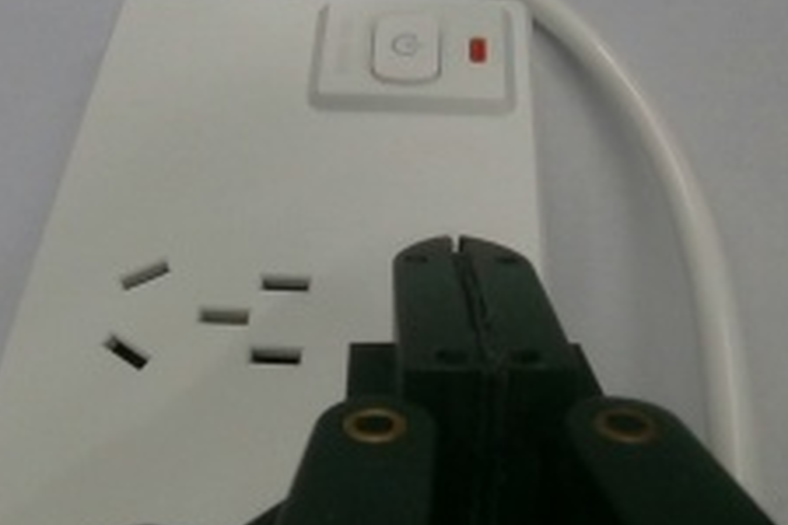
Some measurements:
Q: Reply with right or left: which side of the white power strip is the switch on in the image?
A: right
Q: To reach the red light, does the white power strip need to go left or right, judging by the image?
A: right
Q: Does the white power strip need to move down or up in the image so that it reaches the switch?
A: up
Q: Using the white power strip as the origin, is the red light up or down along the image's vertical axis?
A: up
Q: With an aperture of 0.03 meters, is the gripper wide enough for the switch? Answer yes or no.
A: Yes
